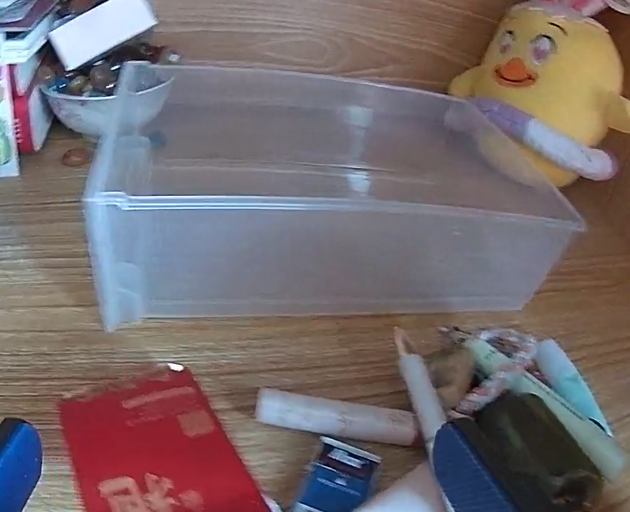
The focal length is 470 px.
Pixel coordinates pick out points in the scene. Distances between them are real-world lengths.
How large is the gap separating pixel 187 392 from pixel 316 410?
0.187ft

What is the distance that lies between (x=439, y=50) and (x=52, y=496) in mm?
487

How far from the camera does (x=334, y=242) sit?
0.209 m

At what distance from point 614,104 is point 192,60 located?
0.368 meters

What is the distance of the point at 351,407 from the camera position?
0.192 m

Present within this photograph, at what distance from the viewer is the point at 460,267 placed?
0.792 feet

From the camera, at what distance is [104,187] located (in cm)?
17.3

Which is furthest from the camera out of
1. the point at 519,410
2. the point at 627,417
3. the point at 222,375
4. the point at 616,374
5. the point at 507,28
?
the point at 507,28

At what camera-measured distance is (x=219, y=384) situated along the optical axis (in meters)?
0.203

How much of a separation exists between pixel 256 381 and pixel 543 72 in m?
0.337

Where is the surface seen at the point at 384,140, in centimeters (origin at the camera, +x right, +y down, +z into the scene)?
(5.5, -8.9, 35.8)

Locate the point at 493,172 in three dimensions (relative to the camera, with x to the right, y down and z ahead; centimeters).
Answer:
(12.8, -6.0, 31.6)

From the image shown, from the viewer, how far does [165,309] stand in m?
0.217

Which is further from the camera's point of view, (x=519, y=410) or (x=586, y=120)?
(x=586, y=120)

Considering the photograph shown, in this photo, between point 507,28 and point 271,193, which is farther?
point 507,28

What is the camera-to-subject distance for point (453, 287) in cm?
25.4

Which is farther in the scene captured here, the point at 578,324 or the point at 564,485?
the point at 578,324

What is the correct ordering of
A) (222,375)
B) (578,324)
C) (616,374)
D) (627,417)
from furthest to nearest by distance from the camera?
(578,324), (616,374), (627,417), (222,375)

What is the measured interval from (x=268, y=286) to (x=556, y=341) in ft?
0.630

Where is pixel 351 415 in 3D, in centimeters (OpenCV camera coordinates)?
(1.7, 6.6, 19.0)

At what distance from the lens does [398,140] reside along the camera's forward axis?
1.182ft

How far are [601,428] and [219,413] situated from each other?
0.583 ft

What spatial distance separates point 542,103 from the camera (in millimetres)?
348
